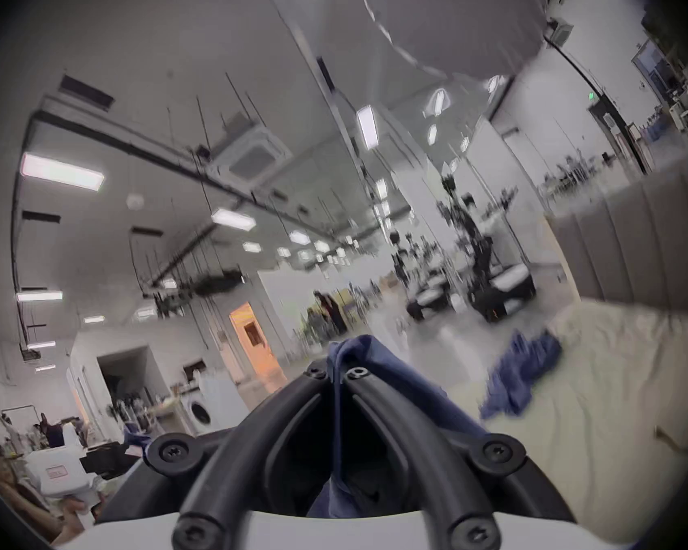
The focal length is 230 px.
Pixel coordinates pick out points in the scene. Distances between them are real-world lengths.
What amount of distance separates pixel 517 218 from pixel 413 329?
2338 millimetres

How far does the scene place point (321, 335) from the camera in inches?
285.16

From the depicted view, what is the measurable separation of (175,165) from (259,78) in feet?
8.477

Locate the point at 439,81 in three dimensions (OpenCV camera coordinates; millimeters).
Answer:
(3236, -6270, 5353)

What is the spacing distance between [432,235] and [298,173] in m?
4.670

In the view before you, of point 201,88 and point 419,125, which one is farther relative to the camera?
point 419,125

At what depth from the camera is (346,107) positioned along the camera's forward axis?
17.241ft

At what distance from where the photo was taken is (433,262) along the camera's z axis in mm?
3800

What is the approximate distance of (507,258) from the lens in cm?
317.1

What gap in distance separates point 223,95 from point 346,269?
6498mm

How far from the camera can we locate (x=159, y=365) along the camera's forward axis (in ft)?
17.106

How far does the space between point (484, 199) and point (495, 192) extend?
0.428 metres

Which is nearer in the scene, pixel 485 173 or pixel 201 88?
pixel 485 173

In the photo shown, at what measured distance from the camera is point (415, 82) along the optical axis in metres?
5.224

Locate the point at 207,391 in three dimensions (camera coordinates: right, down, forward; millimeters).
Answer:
(-1647, 1446, 2274)

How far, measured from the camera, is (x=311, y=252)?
8.643 metres

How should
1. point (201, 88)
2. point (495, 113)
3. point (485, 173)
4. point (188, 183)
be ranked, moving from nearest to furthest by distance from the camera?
1. point (485, 173)
2. point (201, 88)
3. point (188, 183)
4. point (495, 113)

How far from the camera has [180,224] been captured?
5.951 metres

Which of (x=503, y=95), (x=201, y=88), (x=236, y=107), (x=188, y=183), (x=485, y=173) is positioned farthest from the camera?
(x=503, y=95)

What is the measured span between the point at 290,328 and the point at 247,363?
2.151 meters

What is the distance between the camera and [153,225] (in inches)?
203.32

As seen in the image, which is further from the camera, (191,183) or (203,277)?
(203,277)

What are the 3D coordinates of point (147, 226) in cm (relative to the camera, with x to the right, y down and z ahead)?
(-568.8, -135.0, 498.5)
